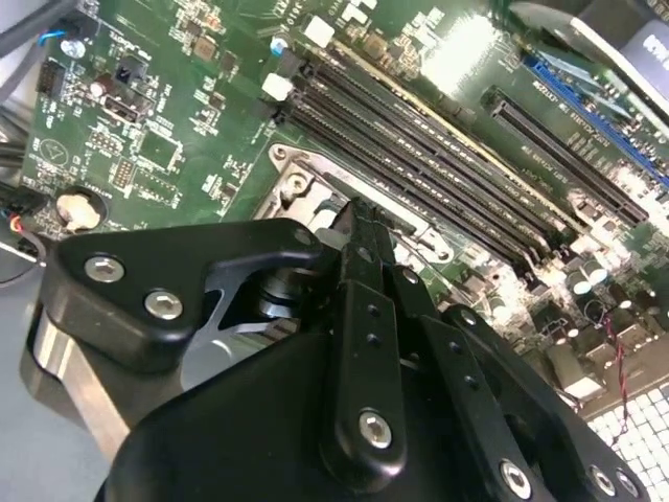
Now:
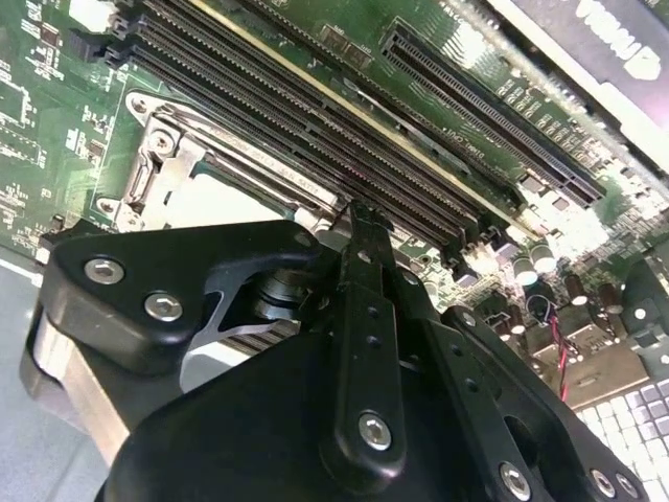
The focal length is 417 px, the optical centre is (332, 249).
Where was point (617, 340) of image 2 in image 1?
[656, 337]
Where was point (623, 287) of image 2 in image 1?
[653, 293]
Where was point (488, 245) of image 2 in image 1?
[559, 261]
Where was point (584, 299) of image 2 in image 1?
[629, 303]
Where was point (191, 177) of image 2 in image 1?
[315, 213]
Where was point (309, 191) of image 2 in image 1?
[408, 221]
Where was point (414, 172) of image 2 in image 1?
[499, 203]
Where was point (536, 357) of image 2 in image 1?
[588, 356]
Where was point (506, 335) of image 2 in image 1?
[563, 338]
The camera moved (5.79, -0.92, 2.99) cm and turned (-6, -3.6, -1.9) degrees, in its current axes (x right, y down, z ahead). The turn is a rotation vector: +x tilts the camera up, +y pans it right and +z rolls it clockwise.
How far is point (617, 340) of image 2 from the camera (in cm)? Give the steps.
Same point in image 1: (656, 337)
Lens distortion: small
With the camera's turn undone = (656, 337) rotated by (6, 3.6, 1.9) degrees = (691, 307)
Parallax in x = 691 - 617 = 74 px
Pixels from centre = 691 - 332 = 359 px
Depth = (focal length * move right - pixels from centre * move ahead) / parallax = (417 * 5.79 - 359 * 2.99) / 74 = (2414.43 - 1073.41) / 74 = 1341.02 / 74 = 18.1 cm
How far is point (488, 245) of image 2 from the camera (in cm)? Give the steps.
Same point in image 1: (559, 261)
Lens distortion: small
With the camera's turn undone = (559, 261) rotated by (6, 3.6, 1.9) degrees = (595, 225)
Parallax in x = 595 - 488 = 107 px
Pixels from centre = 595 - 332 = 263 px
Depth = (focal length * move right - pixels from centre * move ahead) / parallax = (417 * 5.79 - 263 * 2.99) / 107 = (2414.43 - 786.37) / 107 = 1628.06 / 107 = 15.2 cm
